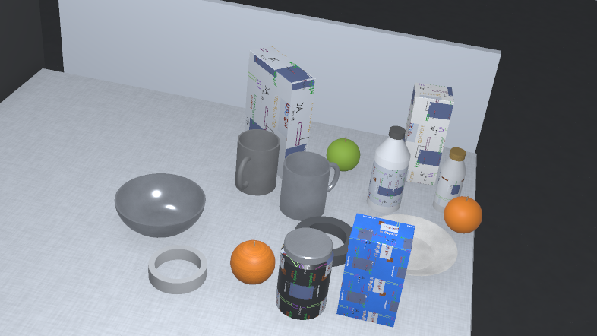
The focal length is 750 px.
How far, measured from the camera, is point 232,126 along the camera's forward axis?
1.691 metres

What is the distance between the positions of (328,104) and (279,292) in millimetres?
766

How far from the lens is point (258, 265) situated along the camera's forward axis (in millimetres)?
1225

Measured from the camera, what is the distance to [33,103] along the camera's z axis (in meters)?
1.688

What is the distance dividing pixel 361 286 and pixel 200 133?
24.48 inches

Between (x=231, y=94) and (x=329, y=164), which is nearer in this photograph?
(x=329, y=164)

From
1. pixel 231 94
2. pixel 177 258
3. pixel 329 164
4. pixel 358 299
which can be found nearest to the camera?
pixel 358 299

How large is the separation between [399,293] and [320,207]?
0.992ft

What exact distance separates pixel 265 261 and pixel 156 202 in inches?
11.47

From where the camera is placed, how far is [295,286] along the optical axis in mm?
1165

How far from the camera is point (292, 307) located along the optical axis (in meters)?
1.189

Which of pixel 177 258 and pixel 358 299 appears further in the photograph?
pixel 177 258

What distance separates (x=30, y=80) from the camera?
1.777 m

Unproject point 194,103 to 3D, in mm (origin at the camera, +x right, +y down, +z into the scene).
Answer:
(-244, -152, 1763)

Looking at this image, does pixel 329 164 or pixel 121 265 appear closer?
pixel 121 265

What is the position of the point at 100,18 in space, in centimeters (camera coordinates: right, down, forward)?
(-49.3, -37.2, 188.3)

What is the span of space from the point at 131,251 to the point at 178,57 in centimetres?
72.2

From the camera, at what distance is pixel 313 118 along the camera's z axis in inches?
74.83

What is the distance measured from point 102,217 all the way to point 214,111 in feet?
1.498

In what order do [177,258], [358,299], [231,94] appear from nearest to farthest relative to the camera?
[358,299] < [177,258] < [231,94]

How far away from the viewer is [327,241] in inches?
46.14

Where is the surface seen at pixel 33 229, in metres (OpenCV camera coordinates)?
(-0.465, 0.107, 1.330)

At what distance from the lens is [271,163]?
1450 millimetres
